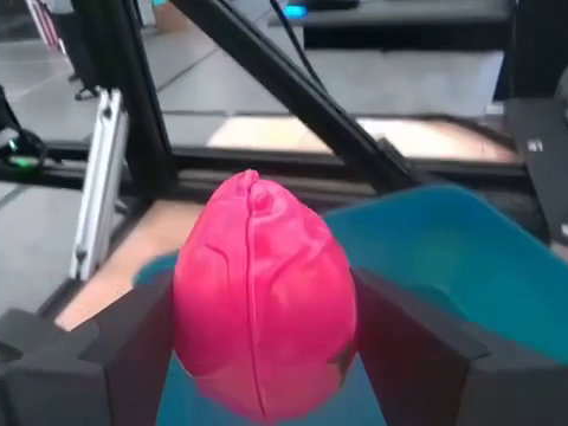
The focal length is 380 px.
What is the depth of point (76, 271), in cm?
29.6
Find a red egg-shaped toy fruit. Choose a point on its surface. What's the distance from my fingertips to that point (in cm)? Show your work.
Where the fingertips would meet: pixel (265, 280), depth: about 10.9 cm
Red egg-shaped toy fruit: pixel (268, 303), depth: about 8.1 cm
Forward = object depth - fingertip depth = 8.1 - 10.9 = -2.8 cm
Right of the fingertips: about -0.2 cm
Down from the fingertips: about 0.0 cm
Total distance = sqrt(forward^2 + right^2 + down^2) = sqrt((-2.8)^2 + (-0.2)^2 + 0.0^2) = 2.8 cm
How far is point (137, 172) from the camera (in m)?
0.35
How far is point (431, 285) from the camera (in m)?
0.22
